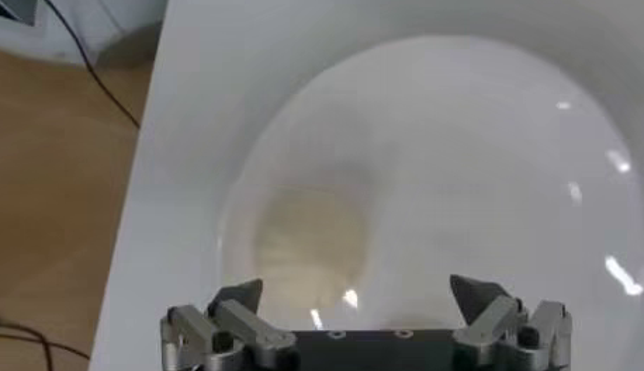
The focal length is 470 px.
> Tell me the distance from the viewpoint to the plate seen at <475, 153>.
The plate seen at <475, 153> sits about 33.0 cm away.
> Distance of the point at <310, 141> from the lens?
It's 31.6 cm away.
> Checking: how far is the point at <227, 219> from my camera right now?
Looks like 31.3 cm.
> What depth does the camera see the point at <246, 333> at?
The camera is 16.3 cm from the point at <246, 333>.
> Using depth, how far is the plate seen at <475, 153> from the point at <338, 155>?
Approximately 9.9 cm.
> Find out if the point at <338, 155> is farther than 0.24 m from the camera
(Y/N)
Y
